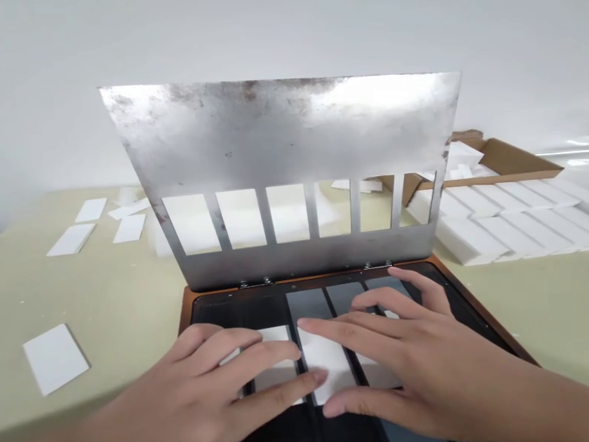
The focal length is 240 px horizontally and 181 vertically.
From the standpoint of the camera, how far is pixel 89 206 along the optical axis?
0.43m

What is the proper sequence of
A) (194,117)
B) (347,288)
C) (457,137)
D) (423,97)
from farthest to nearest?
(457,137) → (347,288) → (423,97) → (194,117)

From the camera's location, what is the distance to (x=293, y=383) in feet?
0.55

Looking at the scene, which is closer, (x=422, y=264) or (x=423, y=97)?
(x=423, y=97)

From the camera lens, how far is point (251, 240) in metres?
0.24

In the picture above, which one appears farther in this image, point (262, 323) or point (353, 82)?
point (262, 323)

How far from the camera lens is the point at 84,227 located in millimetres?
380

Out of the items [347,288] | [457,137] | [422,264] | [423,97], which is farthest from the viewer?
[457,137]

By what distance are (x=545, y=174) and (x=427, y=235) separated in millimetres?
292

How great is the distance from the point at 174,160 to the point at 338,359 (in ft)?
0.87

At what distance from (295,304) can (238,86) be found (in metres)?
0.26

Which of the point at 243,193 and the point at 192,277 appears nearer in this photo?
the point at 243,193

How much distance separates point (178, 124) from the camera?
0.19 meters

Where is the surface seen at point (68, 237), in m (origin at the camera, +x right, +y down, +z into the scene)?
(-0.343, 0.034, 0.363)

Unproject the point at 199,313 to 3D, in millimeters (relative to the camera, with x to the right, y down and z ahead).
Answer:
(-99, 128, 240)

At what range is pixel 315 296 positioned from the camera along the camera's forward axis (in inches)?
9.98

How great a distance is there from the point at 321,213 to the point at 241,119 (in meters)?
0.13

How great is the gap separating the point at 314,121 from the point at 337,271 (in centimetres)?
20.6

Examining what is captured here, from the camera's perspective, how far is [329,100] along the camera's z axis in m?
0.20

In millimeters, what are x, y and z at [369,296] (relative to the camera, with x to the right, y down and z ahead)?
(64, 85, 197)

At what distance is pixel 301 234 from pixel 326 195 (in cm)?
5.9

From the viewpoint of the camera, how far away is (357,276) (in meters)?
0.28

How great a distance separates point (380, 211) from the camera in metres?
0.25
